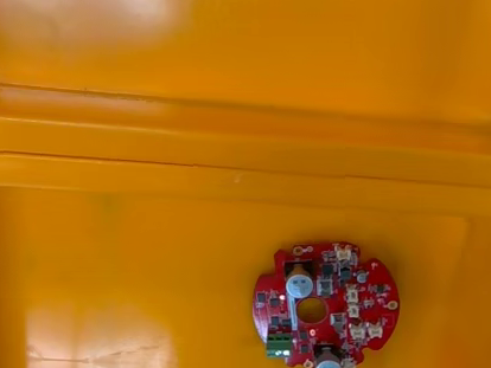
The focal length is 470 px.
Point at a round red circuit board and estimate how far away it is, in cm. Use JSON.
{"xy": [310, 305], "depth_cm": 29.7}
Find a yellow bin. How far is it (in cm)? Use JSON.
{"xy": [148, 84], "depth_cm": 25.0}
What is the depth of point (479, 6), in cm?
24.7
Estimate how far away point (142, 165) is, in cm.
20.0
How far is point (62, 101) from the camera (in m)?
0.244
